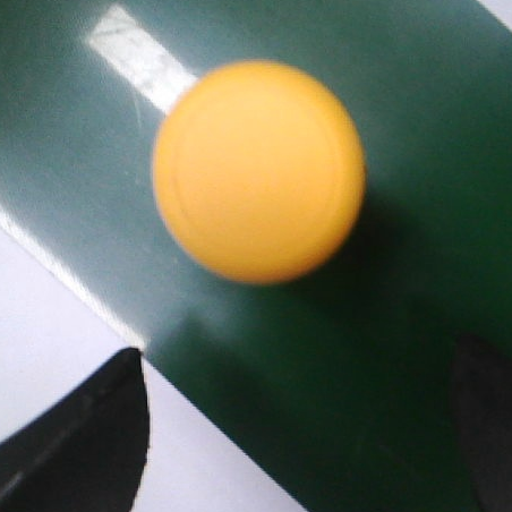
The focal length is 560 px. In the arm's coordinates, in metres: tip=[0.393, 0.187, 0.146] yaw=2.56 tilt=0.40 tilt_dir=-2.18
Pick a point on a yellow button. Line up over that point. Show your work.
Yellow button: at (258, 171)
Where the gripper would land: (305, 343)
Offset right in the picture ≈ -0.008 m
Offset up in the picture ≈ 0.041 m
Picture right, in the arm's axes = (cos(yaw), sin(yaw)) = (cos(2.56), sin(2.56)) = (-0.836, 0.549)
Picture up, in the arm's axes = (-sin(yaw), cos(yaw)) = (-0.549, -0.836)
Move = offset right × picture right + offset up × picture up = -0.008 × (-0.836, 0.549) + 0.041 × (-0.549, -0.836) = (-0.016, -0.039) m
New position = tip + move = (0.393, 0.187) + (-0.016, -0.039) = (0.377, 0.148) m
Length of the move = √((-0.016)² + (-0.039)²) = 0.042 m
Lined up before the move (within 0.02 m)? 0.042 ≥ 0.02, so no
